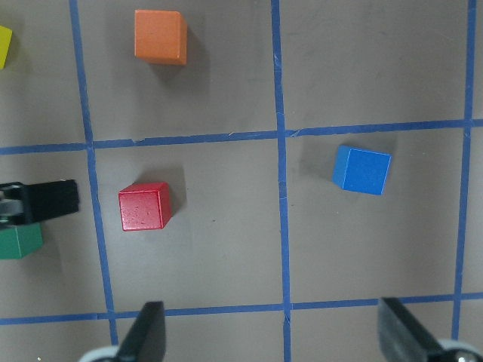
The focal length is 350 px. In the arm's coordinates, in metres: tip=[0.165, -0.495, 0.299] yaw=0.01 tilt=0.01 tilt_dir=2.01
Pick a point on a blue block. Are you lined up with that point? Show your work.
Blue block: at (361, 170)
Where the gripper would land: (253, 201)
Gap right in the picture ≈ 0.121 m
Gap up in the picture ≈ 0.042 m
Picture right, in the arm's axes = (cos(yaw), sin(yaw)) = (cos(0.01), sin(0.01)) = (1.000, 0.010)
Picture up, in the arm's axes = (-sin(yaw), cos(yaw)) = (-0.010, 1.000)
Move = gap right × picture right + gap up × picture up = 0.121 × (1.000, 0.010) + 0.042 × (-0.010, 1.000) = (0.121, 0.043) m
Target = tip + move = (0.165, -0.495) + (0.121, 0.043) = (0.286, -0.452) m
Distance to move = √(0.121² + 0.043²) = 0.128 m
Lined up (within 0.02 m)? 0.128 ≥ 0.02, so no
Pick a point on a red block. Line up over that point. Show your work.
Red block: at (145, 205)
Where the gripper would land: (253, 201)
Gap right in the picture ≈ -0.127 m
Gap up in the picture ≈ 0.006 m
Picture right, in the arm's axes = (cos(yaw), sin(yaw)) = (cos(0.01), sin(0.01)) = (1.000, 0.010)
Picture up, in the arm's axes = (-sin(yaw), cos(yaw)) = (-0.010, 1.000)
Move = gap right × picture right + gap up × picture up = -0.127 × (1.000, 0.010) + 0.006 × (-0.010, 1.000) = (-0.127, 0.005) m
Target = tip + move = (0.165, -0.495) + (-0.127, 0.005) = (0.038, -0.490) m
Distance to move = √((-0.127)² + 0.005²) = 0.127 m
Lined up before the move (within 0.02 m)? 0.127 ≥ 0.02, so no
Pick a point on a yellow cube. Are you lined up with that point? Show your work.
Yellow cube: at (5, 33)
Where the gripper would land: (253, 201)
Gap right in the picture ≈ -0.286 m
Gap up in the picture ≈ 0.209 m
Picture right, in the arm's axes = (cos(yaw), sin(yaw)) = (cos(0.01), sin(0.01)) = (1.000, 0.010)
Picture up, in the arm's axes = (-sin(yaw), cos(yaw)) = (-0.010, 1.000)
Move = gap right × picture right + gap up × picture up = -0.286 × (1.000, 0.010) + 0.209 × (-0.010, 1.000) = (-0.288, 0.206) m
Target = tip + move = (0.165, -0.495) + (-0.288, 0.206) = (-0.123, -0.289) m
Distance to move = √((-0.288)² + 0.206²) = 0.354 m
Lined up (within 0.02 m)? 0.354 ≥ 0.02, so no
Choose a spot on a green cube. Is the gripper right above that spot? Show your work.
Green cube: at (20, 240)
Where the gripper would land: (253, 201)
Gap right in the picture ≈ -0.282 m
Gap up in the picture ≈ -0.036 m
Picture right, in the arm's axes = (cos(yaw), sin(yaw)) = (cos(0.01), sin(0.01)) = (1.000, 0.010)
Picture up, in the arm's axes = (-sin(yaw), cos(yaw)) = (-0.010, 1.000)
Move = gap right × picture right + gap up × picture up = -0.282 × (1.000, 0.010) + (-0.036) × (-0.010, 1.000) = (-0.282, -0.039) m
Target = tip + move = (0.165, -0.495) + (-0.282, -0.039) = (-0.117, -0.534) m
Distance to move = √((-0.282)² + (-0.039)²) = 0.285 m
Lined up (within 0.02 m)? 0.285 ≥ 0.02, so no
